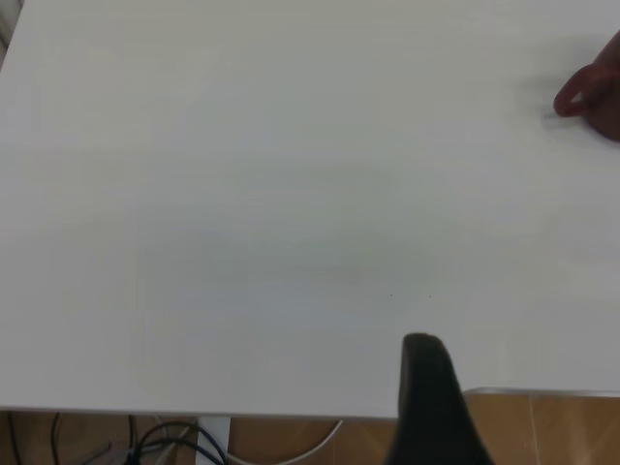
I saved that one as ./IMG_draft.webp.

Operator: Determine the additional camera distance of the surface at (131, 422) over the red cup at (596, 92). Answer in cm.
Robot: 74.5 cm.
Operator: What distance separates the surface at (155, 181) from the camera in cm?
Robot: 55.3 cm.
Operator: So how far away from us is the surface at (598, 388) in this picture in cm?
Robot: 47.1 cm.
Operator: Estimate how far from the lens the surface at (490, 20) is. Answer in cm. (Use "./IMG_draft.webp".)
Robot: 63.1 cm.
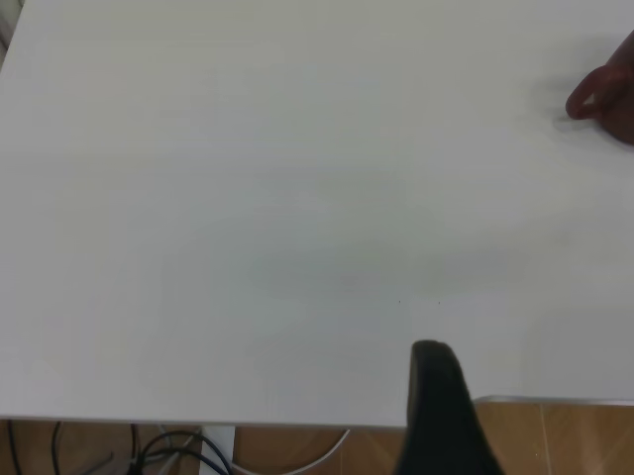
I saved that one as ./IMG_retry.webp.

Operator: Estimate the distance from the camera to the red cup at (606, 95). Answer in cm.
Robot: 52.6 cm.
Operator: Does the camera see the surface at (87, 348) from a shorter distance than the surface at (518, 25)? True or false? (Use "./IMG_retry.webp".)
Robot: True.
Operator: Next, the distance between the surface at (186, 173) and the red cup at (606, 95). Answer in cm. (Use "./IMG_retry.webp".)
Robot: 37.5 cm.
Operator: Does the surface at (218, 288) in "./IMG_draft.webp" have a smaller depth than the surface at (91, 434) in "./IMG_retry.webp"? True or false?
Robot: True.
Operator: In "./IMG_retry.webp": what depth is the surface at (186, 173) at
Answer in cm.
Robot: 55.8 cm.
